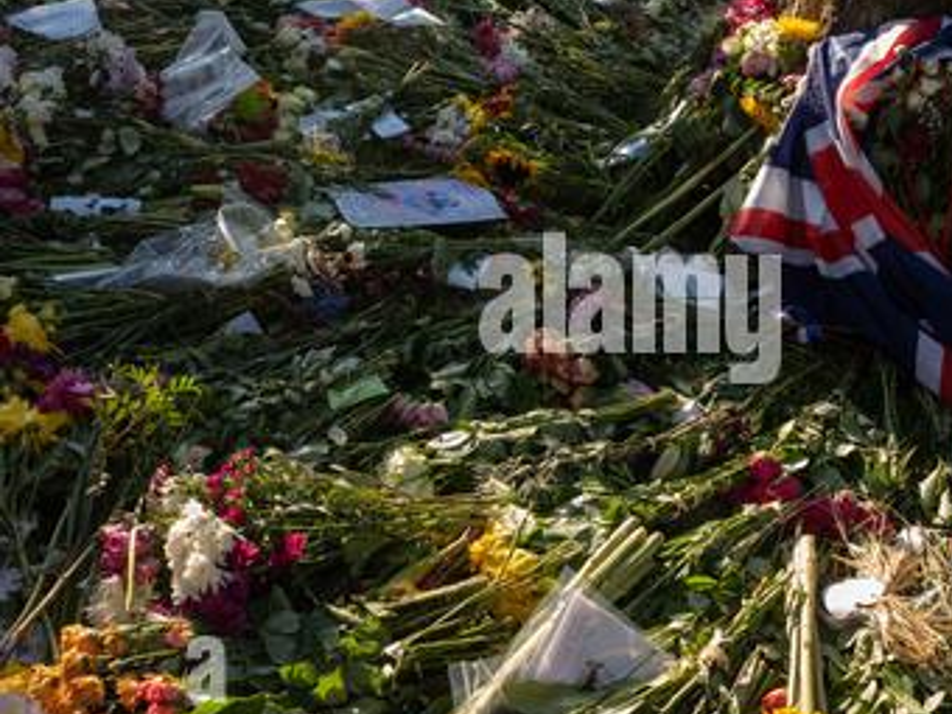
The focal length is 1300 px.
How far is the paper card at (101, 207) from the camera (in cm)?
410.7
